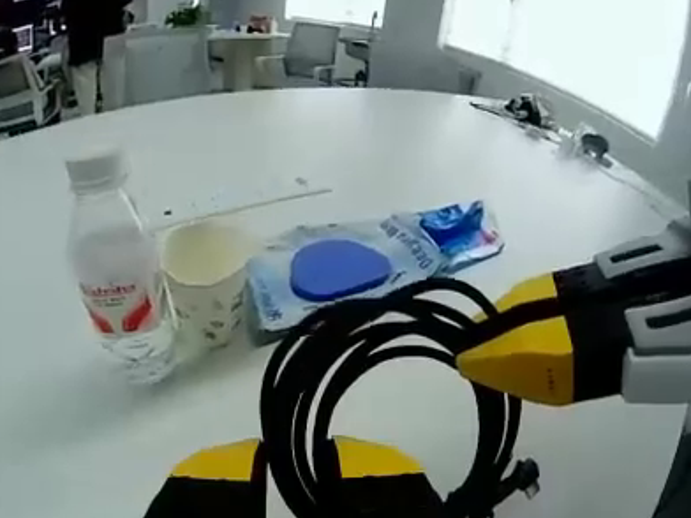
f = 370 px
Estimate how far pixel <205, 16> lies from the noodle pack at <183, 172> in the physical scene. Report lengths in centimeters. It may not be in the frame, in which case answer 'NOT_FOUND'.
NOT_FOUND
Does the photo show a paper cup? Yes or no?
yes
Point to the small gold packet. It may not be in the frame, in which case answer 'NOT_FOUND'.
NOT_FOUND
